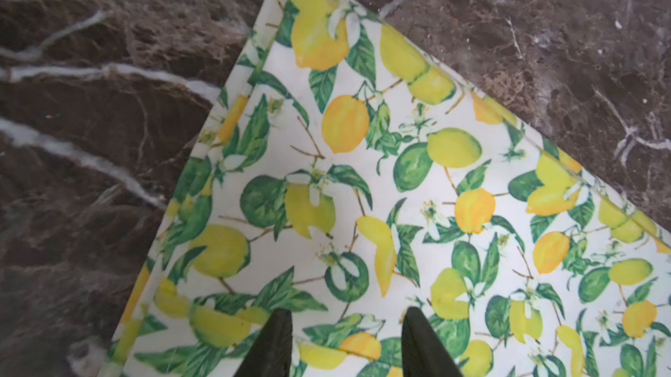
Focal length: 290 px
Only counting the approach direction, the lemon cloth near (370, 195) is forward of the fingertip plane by 4.9 cm.
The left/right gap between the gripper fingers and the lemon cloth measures 1.2 cm right.
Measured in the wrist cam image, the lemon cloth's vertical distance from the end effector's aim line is 1.6 cm up.
